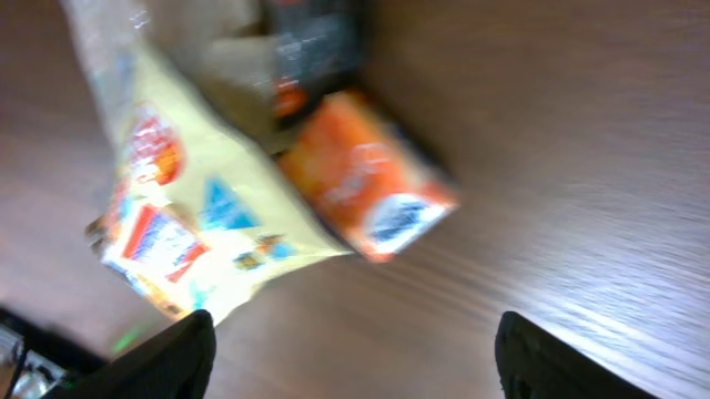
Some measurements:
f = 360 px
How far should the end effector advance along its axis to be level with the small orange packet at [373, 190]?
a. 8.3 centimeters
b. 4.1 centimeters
a
